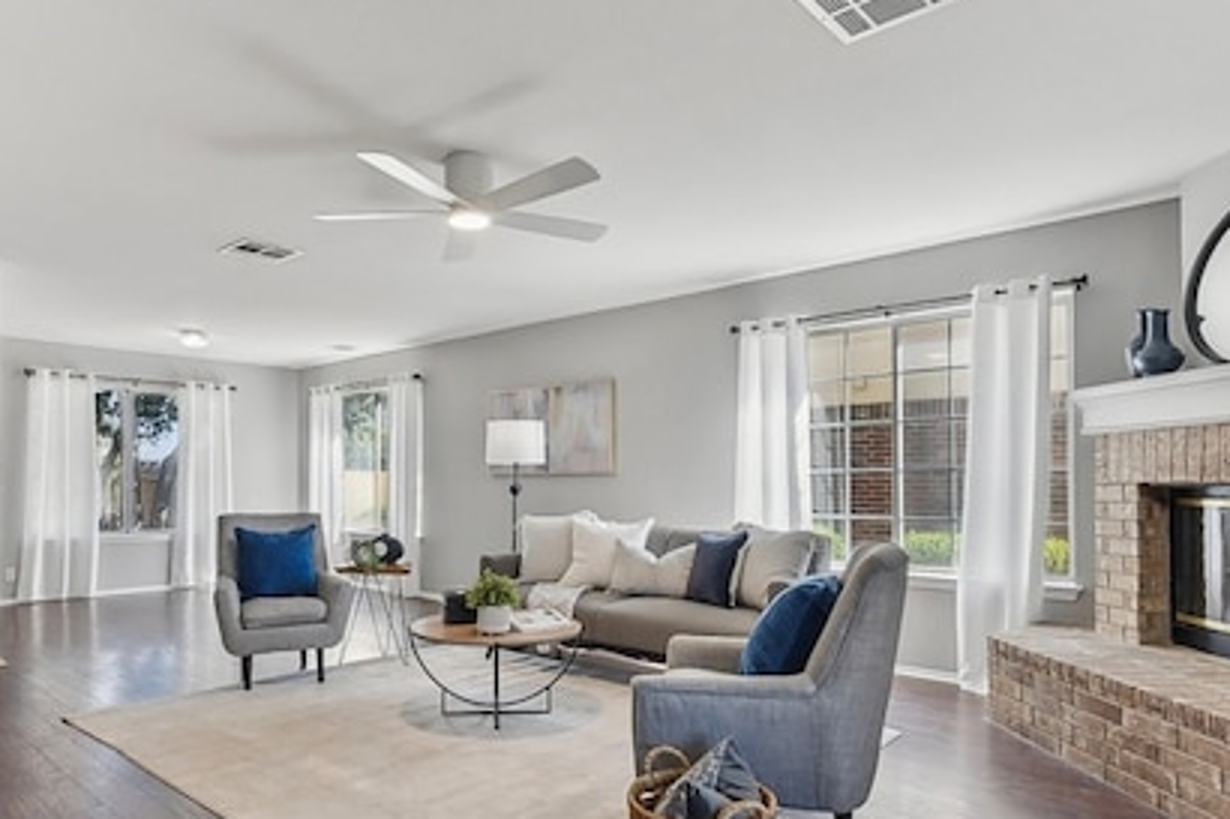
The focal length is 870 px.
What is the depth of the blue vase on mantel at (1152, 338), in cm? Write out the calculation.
Edges: (1156, 307), (1156, 376)
Real size ≈ 29.6 cm
Size in the image = 376 - 307 = 69 px
Depth = focal length * real size / size in the image = 870 * 29.6 / 69 = 373.2 cm
